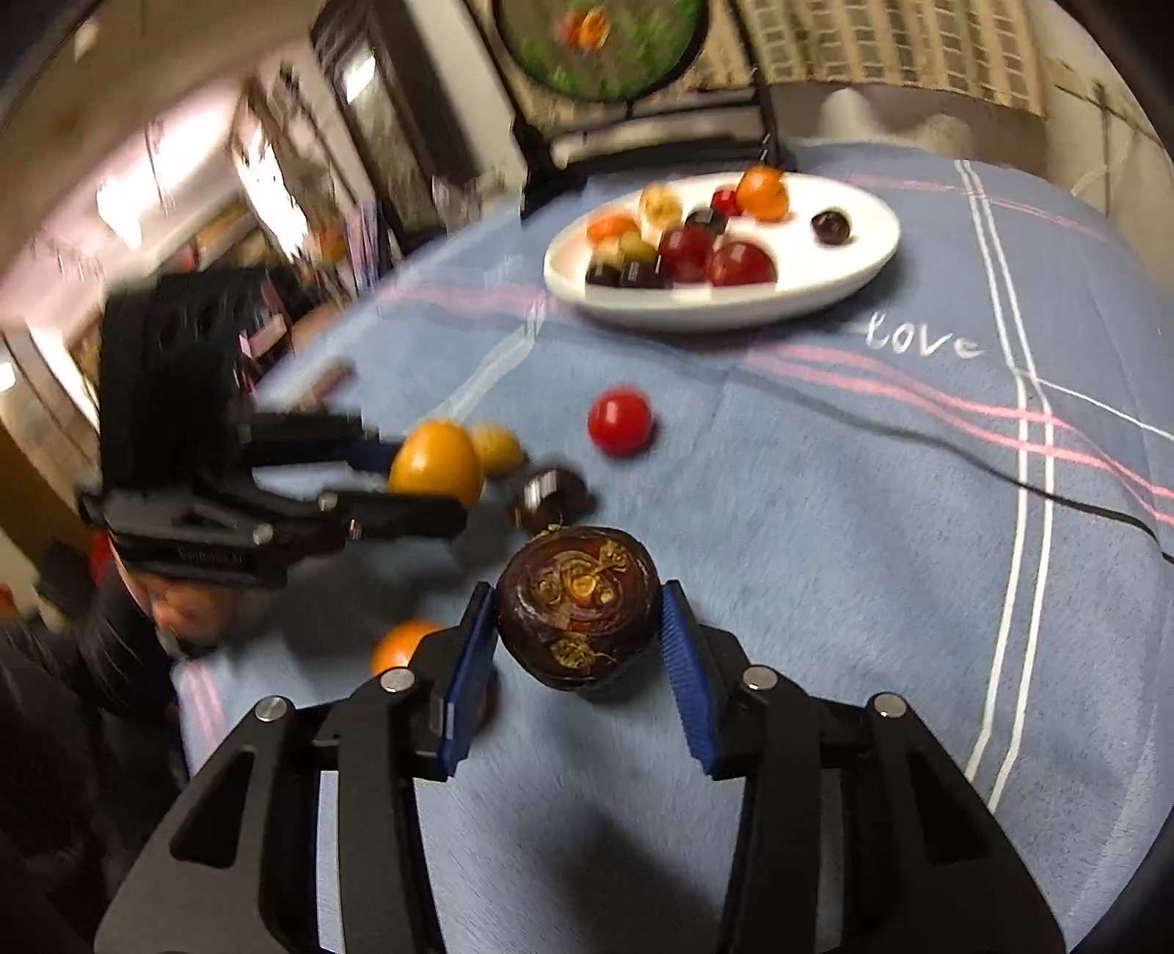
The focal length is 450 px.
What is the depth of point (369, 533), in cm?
13.8
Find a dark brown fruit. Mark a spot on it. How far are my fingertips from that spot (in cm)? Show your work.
Where the fingertips would meet: pixel (585, 604), depth ≈ 12.9 cm
Dark brown fruit: pixel (578, 607), depth ≈ 10.9 cm
Ahead = object depth - fingertip depth = 10.9 - 12.9 = -2.0 cm
Right of the fingertips ≈ -0.2 cm
Down from the fingertips ≈ -0.5 cm
Distance = √(ahead² + right² + down²) = √((-2.0)² + (-0.2)² + (-0.5)²) = 2.1 cm
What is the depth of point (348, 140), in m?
1.395
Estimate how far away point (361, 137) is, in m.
1.350
